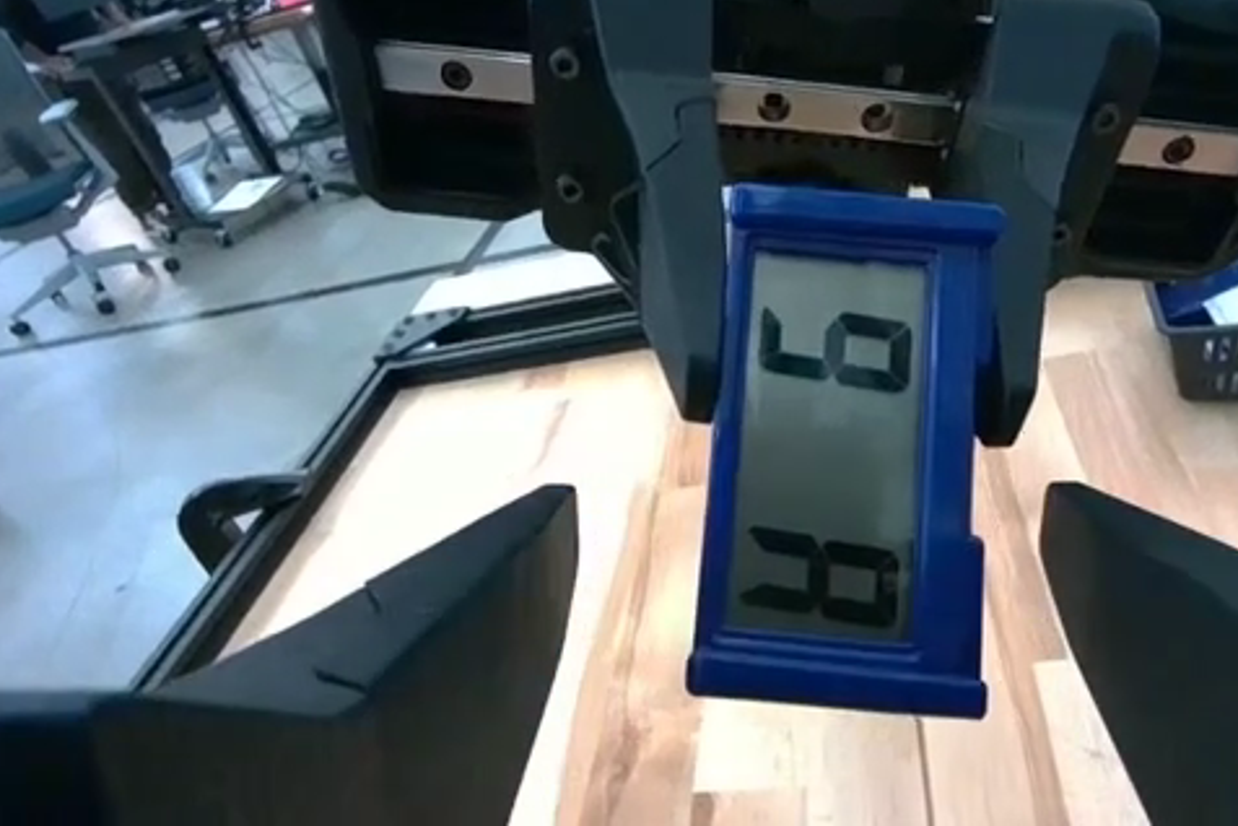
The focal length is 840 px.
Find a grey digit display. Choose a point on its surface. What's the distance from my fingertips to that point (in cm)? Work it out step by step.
Where the fingertips would meet: pixel (817, 513), depth ~ 11.0 cm
Grey digit display: pixel (821, 570), depth ~ 9.5 cm
Ahead = object depth - fingertip depth = 9.5 - 11.0 = -1.5 cm
Right of the fingertips ~ -0.1 cm
Down from the fingertips ~ 0.4 cm
Straight-line distance = sqrt(ahead**2 + right**2 + down**2) = sqrt((-1.5)**2 + (-0.1)**2 + 0.4**2) = 1.6 cm
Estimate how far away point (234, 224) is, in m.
3.975
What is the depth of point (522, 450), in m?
0.523
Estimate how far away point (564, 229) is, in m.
0.158
